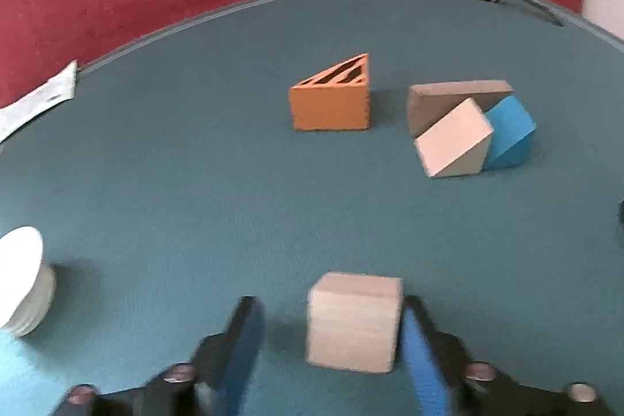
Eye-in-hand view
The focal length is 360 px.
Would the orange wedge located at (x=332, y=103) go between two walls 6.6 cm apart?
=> yes
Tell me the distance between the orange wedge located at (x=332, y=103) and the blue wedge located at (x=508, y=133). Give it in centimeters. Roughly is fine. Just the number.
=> 10
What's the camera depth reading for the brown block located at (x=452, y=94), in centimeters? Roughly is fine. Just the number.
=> 17
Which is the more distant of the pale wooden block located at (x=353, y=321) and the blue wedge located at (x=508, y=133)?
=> blue wedge
